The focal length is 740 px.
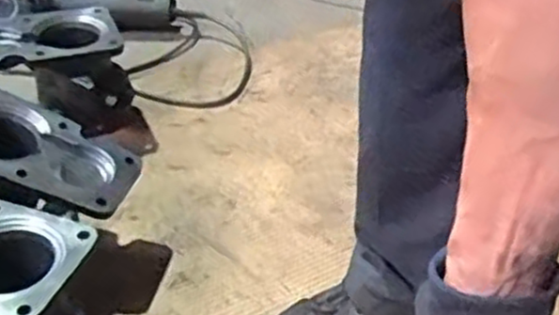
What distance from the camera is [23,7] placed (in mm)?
1062

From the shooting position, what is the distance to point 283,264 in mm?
801

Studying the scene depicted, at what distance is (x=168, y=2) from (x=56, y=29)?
0.937 feet

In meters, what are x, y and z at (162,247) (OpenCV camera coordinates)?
(-0.124, 0.095, 0.813)

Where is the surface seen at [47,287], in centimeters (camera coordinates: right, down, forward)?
(-17.8, 9.9, 59.3)

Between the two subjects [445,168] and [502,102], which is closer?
[502,102]

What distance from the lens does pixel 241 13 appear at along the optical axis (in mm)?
1204

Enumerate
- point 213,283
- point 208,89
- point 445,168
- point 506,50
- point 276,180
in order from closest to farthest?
1. point 506,50
2. point 445,168
3. point 213,283
4. point 276,180
5. point 208,89

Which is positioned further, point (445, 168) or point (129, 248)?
point (129, 248)

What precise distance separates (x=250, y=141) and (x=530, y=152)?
1.969 ft

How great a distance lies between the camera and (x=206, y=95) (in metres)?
1.05

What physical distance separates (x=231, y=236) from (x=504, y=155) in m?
0.48

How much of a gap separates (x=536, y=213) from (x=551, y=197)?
0.01 m

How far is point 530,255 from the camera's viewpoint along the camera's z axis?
0.43m

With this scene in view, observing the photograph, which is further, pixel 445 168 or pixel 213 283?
pixel 213 283

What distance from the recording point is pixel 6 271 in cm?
60.7

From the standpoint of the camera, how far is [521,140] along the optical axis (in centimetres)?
37.7

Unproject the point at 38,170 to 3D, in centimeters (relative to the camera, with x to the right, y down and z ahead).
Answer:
(-22.6, 1.1, 71.5)

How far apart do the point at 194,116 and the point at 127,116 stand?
0.282 ft

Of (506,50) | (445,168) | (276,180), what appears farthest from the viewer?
(276,180)

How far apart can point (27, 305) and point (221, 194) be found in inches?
13.12

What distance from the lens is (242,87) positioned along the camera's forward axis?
1.06 meters

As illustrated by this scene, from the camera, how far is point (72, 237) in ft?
2.06
